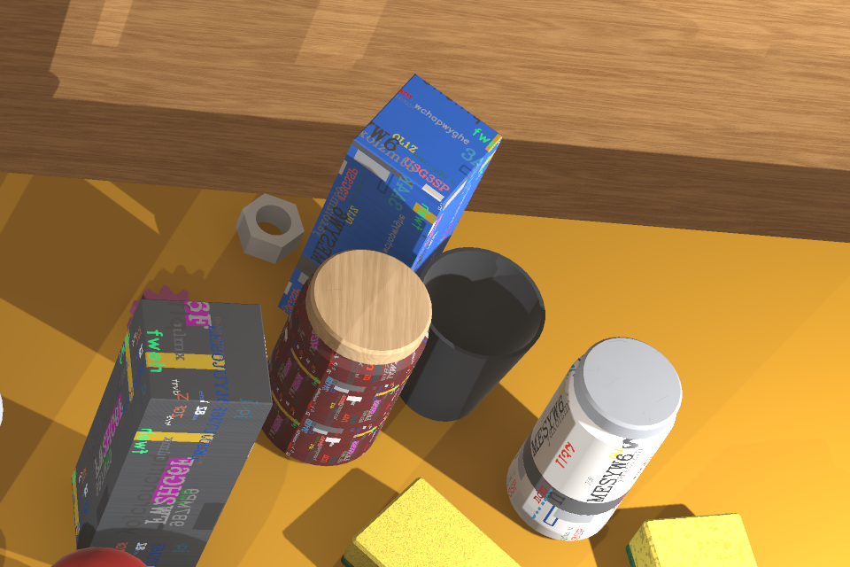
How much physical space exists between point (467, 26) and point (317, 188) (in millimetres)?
223

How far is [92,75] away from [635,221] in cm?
49.1

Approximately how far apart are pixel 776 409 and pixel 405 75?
38.8 centimetres

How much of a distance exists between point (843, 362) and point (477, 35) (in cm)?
36.1

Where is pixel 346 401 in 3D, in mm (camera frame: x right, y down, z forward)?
(-49, 74, 1807)

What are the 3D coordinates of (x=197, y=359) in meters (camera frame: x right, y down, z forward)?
(-0.129, 0.043, 1.643)

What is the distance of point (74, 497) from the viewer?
5.920ft

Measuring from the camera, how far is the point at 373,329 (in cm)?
177.8

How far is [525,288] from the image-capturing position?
1.89 metres

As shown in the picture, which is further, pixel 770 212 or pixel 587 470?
pixel 770 212

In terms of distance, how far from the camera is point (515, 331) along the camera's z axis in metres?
1.90

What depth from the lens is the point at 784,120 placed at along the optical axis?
2.27 meters

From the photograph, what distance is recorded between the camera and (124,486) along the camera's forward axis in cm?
169.8

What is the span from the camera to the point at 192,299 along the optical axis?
1921 mm

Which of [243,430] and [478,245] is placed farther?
[478,245]

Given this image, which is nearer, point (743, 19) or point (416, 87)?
point (416, 87)

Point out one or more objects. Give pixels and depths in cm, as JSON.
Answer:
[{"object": "box", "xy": [173, 430], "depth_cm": 165.0}, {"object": "cup", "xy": [476, 322], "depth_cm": 193.1}]

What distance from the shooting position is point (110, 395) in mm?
1720
